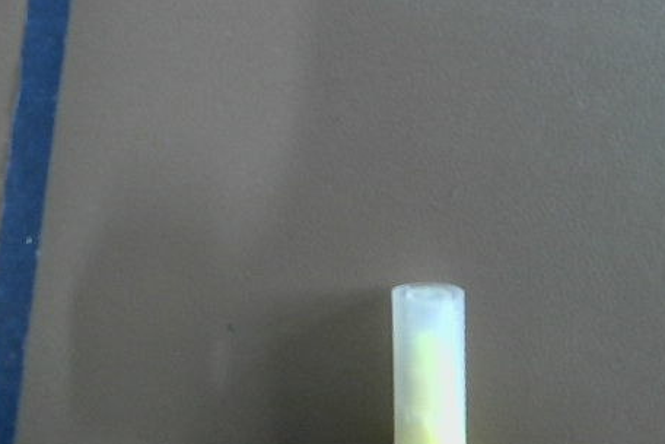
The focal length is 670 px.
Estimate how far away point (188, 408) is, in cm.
15.7
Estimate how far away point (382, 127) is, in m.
0.153
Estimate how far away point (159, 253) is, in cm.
15.6
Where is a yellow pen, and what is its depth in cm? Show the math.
Location: (429, 310)
Edge pixels: (395, 381), (465, 380)
Span in the image = sqrt((465 - 395)^2 + (381 - 380)^2) = 70 px
True span ≈ 1.6 cm
Distance = focal length * true span / span in the image = 670 * 1.6 / 70 = 15.3 cm
